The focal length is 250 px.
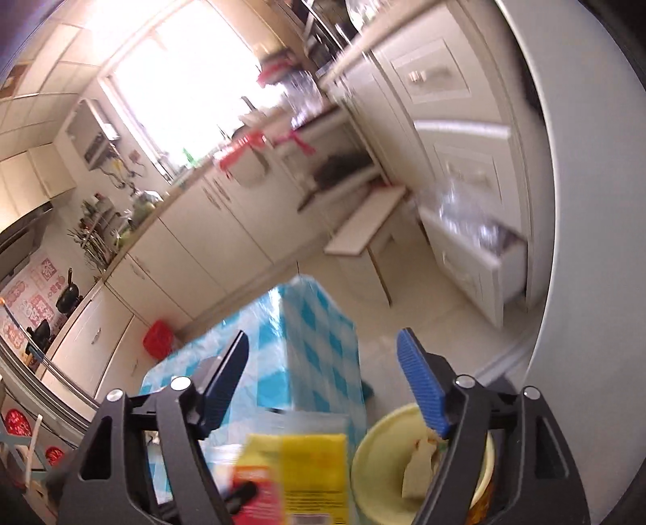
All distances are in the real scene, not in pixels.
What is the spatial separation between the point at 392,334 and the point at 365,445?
473 mm

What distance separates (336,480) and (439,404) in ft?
0.463

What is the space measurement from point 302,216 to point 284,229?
0.123 meters

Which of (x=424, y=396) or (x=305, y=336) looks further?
(x=305, y=336)

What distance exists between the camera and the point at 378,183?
103.0 cm

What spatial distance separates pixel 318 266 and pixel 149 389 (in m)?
0.998

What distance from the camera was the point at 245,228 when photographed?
50.81 inches

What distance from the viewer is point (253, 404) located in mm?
284

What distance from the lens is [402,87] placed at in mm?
436

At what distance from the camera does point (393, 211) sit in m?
0.813

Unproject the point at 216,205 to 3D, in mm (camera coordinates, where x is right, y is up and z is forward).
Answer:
(-563, 346, 1194)

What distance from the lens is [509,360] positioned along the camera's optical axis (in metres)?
0.474

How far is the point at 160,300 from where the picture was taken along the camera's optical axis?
4.654 ft

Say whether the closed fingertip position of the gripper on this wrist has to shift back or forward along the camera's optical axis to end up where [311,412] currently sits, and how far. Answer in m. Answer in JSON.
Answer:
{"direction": "forward", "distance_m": 0.150}

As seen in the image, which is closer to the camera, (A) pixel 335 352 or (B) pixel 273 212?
(A) pixel 335 352

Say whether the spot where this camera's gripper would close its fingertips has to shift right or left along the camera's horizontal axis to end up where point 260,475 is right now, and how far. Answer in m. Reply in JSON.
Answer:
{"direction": "left", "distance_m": 0.048}

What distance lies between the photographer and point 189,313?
151.2cm

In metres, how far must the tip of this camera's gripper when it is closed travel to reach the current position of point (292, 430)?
0.171

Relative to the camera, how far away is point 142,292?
1362 mm

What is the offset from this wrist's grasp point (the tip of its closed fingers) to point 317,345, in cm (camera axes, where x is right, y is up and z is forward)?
(-1.3, -10.8, 33.9)

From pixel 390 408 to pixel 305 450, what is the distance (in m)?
0.523

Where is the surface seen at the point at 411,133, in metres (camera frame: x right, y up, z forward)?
(0.236, 0.369, 0.563)

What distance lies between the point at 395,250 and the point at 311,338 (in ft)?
2.385

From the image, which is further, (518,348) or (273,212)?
(273,212)

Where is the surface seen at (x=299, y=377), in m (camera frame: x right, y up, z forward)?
(-0.031, -0.142, 0.310)

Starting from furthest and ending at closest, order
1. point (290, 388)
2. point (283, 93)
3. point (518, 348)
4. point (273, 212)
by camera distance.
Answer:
point (273, 212) > point (283, 93) > point (518, 348) > point (290, 388)

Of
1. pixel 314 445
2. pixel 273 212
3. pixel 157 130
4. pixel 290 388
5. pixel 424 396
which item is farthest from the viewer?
pixel 157 130
